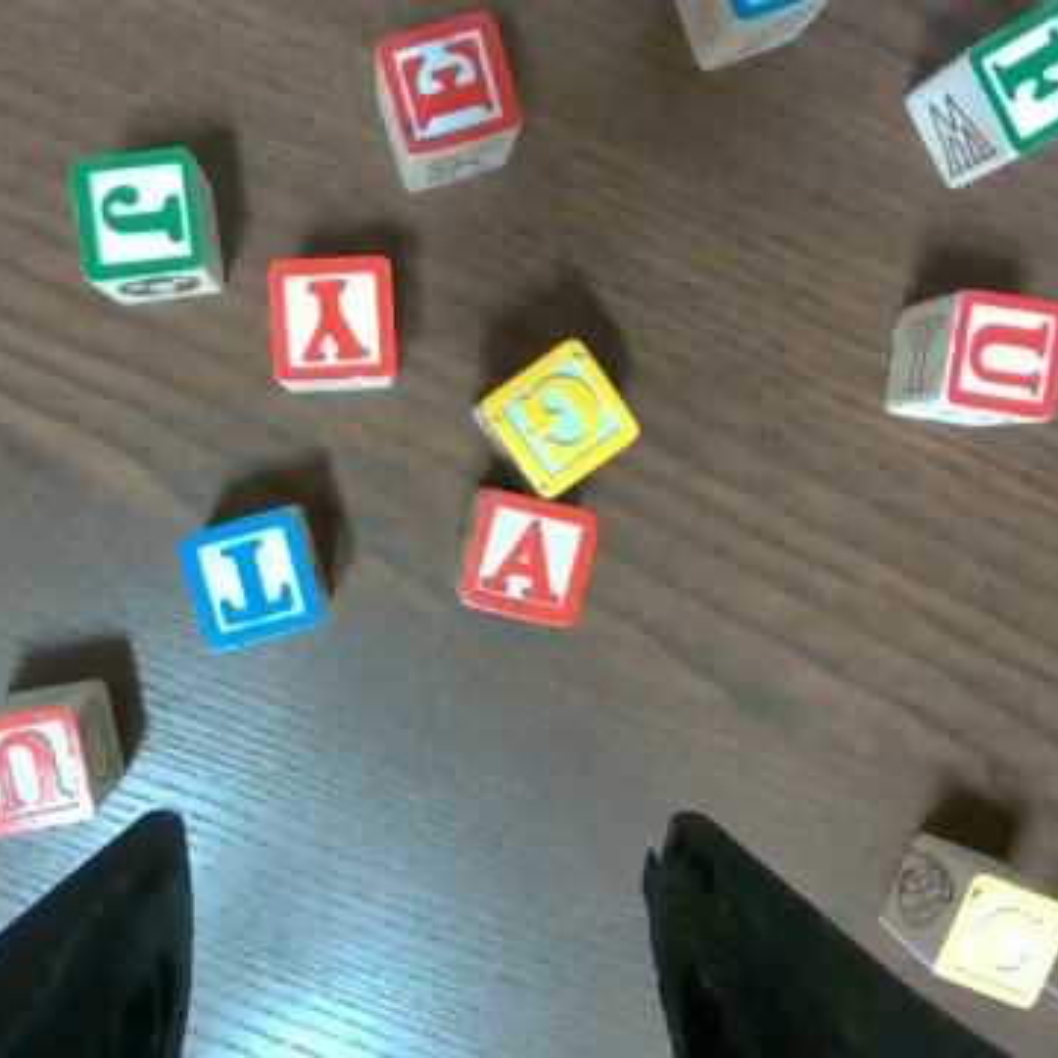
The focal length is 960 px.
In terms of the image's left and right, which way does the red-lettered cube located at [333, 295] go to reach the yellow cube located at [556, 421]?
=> right
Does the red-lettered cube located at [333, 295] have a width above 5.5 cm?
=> no
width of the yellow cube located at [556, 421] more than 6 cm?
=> no
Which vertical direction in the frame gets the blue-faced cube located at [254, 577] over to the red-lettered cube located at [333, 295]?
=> up
